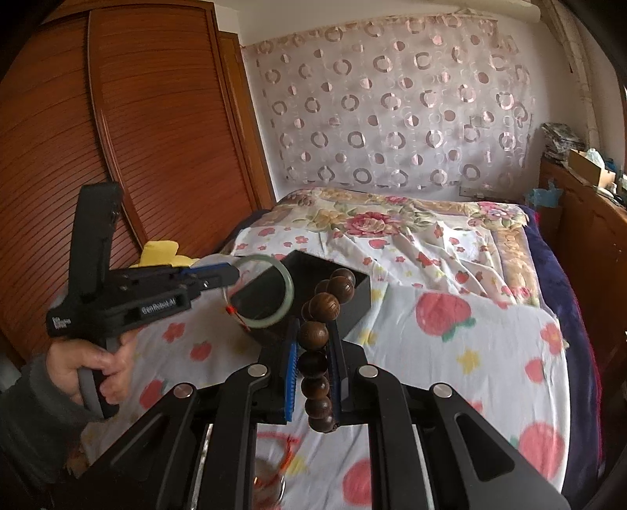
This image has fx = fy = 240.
> what depth is pixel (416,84) at
Answer in millimeters. No need to be exact.
The scene depth at pixel (416,84) is 1289 millimeters.
> Pixel (265,313) to pixel (447,391), how far? Answer in millimeters. No need to be exact.
From pixel (265,313) to pixel (447,391) it is 281 millimeters.
> Tell me the distance between pixel (352,306) and pixel (450,339). Answer in millimeters. No need to be exact.
The straight-line distance between pixel (352,306) and pixel (450,339) is 125 millimeters.
> hey which is further back, pixel (447,391) or pixel (225,310)
Of pixel (447,391) and pixel (225,310), the one with the larger depth is pixel (225,310).
> How far is pixel (450,339) from me, looking through this camera? Answer in millimeters. No need to be exact.
Pixel (450,339) lies at roughly 237 millimeters from the camera.
> Figure out whether pixel (282,60) or pixel (265,313) is nearer the camera.
Pixel (265,313) and pixel (282,60) differ in depth, and the closer of them is pixel (265,313).
> Please report the distance between the lens and pixel (352,306). Answer in millimeters. No need to be exact.
The scene depth at pixel (352,306) is 262 millimeters.
